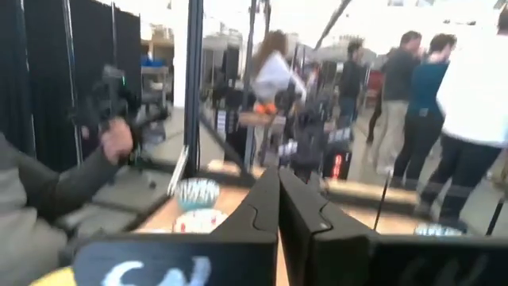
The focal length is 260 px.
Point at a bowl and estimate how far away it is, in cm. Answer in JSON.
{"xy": [196, 191], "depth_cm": 68.7}
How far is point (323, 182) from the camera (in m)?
0.820
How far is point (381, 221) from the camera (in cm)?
70.8
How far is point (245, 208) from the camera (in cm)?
7.1
